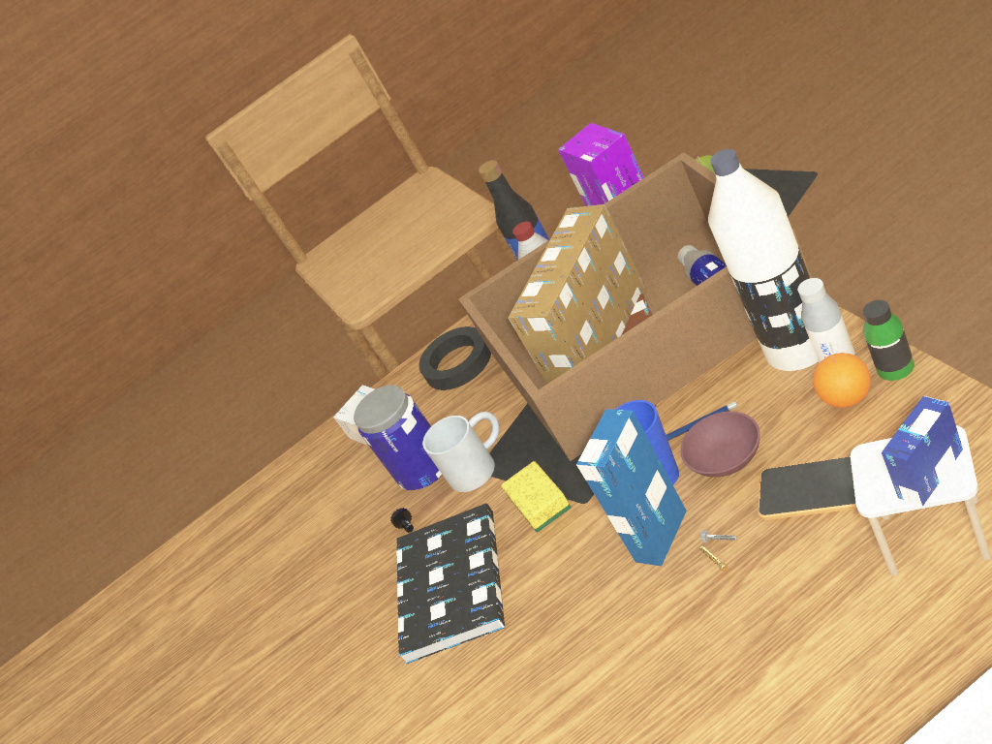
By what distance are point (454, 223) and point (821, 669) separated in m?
1.743

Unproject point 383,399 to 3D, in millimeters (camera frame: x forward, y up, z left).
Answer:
(1652, -38, 154)

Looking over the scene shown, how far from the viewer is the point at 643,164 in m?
3.491

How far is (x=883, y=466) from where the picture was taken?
123.0 cm

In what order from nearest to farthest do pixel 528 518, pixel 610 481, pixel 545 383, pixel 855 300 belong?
1. pixel 610 481
2. pixel 528 518
3. pixel 545 383
4. pixel 855 300

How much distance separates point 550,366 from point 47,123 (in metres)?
2.347

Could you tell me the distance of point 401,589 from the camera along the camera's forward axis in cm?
154.7

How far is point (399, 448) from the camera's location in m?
1.642

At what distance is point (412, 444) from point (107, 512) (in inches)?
81.25

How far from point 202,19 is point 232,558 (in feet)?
7.262

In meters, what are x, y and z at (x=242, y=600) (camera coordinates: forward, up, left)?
(1.700, -0.321, 0.357)

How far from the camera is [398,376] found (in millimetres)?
1920

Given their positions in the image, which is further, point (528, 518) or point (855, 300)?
point (855, 300)

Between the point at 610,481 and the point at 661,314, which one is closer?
the point at 610,481

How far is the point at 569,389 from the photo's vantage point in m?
1.547

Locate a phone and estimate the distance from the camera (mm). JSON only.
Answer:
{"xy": [806, 489], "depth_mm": 1387}

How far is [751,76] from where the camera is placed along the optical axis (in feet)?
11.726

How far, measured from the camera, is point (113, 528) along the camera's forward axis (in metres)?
3.360

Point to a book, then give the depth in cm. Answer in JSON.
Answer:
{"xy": [448, 584], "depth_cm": 151.7}
